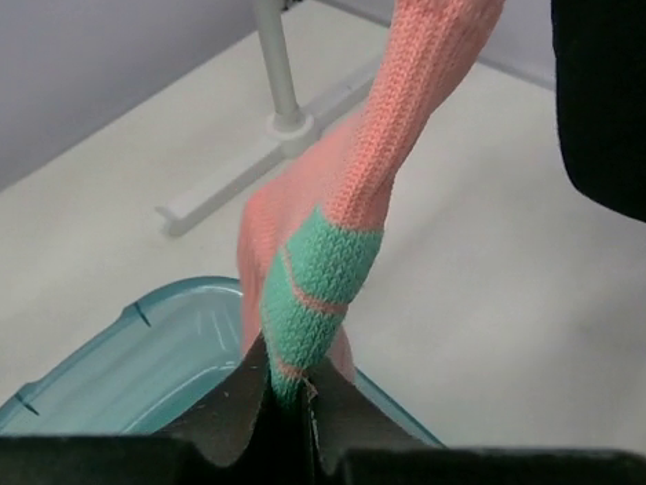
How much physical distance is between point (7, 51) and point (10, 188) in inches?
6.34

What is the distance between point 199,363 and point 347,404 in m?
0.362

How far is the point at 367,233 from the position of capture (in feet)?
0.286

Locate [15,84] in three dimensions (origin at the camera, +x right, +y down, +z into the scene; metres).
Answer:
(-0.379, -0.194, 0.652)

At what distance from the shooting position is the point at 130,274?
52.5cm

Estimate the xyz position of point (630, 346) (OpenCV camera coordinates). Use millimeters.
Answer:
(233, 79, 413)

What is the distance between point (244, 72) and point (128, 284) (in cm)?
34.3

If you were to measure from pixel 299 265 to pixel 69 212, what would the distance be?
576mm

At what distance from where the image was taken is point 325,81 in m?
0.678

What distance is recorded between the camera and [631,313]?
43.0 cm

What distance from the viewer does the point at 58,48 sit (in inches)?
26.28

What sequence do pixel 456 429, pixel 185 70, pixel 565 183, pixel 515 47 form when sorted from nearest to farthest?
pixel 456 429 → pixel 565 183 → pixel 515 47 → pixel 185 70

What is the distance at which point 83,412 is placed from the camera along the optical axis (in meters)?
0.388

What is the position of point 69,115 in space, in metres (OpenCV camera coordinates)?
(-0.342, -0.172, 0.718)

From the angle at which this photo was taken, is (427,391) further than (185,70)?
No

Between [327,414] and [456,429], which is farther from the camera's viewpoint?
[456,429]

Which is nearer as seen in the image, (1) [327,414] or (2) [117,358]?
(1) [327,414]

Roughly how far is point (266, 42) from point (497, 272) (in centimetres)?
30.0

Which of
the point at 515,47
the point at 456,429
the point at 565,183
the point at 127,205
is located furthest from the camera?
the point at 515,47

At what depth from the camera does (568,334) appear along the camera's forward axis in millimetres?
426

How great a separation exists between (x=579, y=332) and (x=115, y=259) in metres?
0.431

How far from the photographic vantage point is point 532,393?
1.314 feet

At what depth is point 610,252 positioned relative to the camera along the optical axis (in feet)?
1.539
